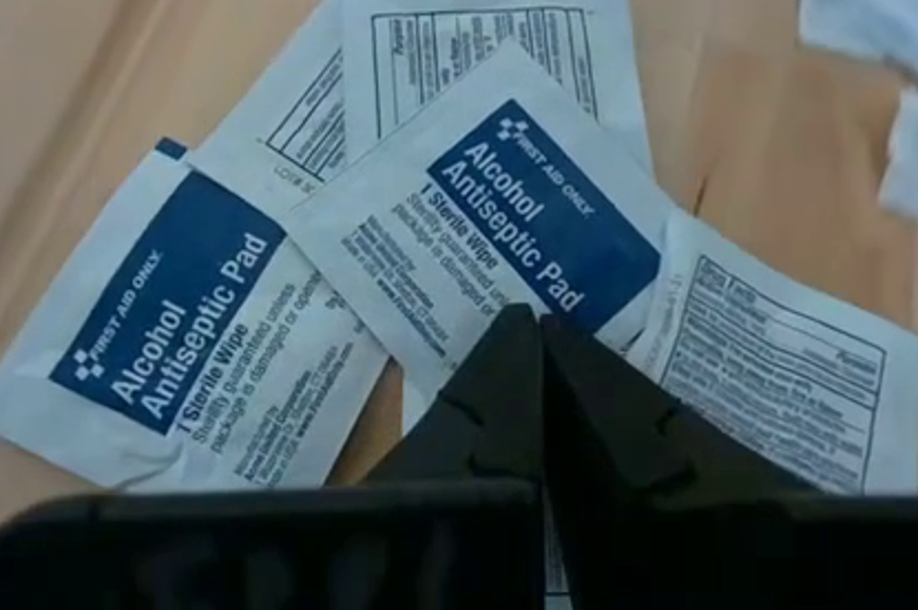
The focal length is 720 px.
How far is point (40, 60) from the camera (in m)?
0.10
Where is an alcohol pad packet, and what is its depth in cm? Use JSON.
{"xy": [191, 367], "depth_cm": 9.3}
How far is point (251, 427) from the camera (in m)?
0.09
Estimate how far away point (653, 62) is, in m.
0.11
